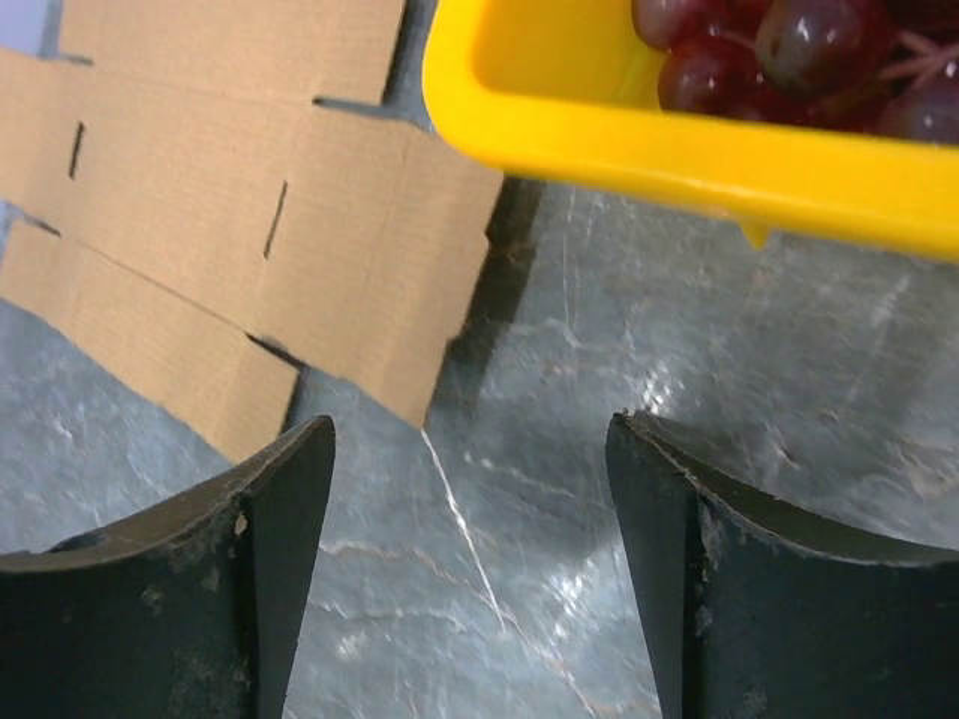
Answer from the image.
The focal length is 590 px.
can u tell if the cardboard at pixel (280, 220) is left or right of gripper
Tell me briefly. Left!
How far to go forward till I'm level with the cardboard at pixel (280, 220) (cm)? A rough figure will do. Tell me briefly. 10 cm.
